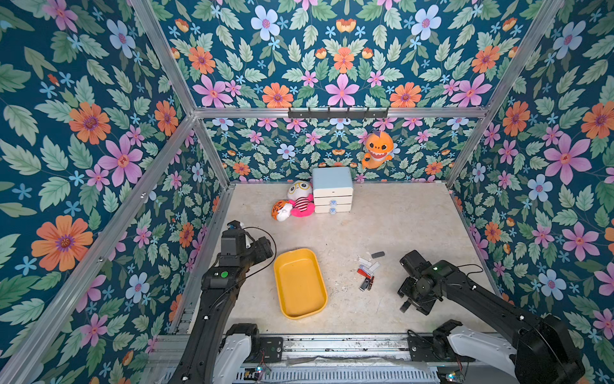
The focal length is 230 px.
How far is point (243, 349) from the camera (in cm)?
60.7
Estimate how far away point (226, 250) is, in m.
0.577
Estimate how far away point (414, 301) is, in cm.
73.0
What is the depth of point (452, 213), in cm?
110.7
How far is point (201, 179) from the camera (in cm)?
106.8
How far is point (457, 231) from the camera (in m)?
1.043
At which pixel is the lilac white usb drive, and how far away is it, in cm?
(376, 265), 93.4 cm
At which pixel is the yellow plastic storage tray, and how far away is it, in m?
(302, 292), 0.880 m
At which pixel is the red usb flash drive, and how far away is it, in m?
(361, 271), 0.921 m
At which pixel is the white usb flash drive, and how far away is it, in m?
(362, 261), 0.947 m
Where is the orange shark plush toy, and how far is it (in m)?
(379, 144), 0.982 m
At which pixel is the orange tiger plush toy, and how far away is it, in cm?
(281, 210), 103.5 cm
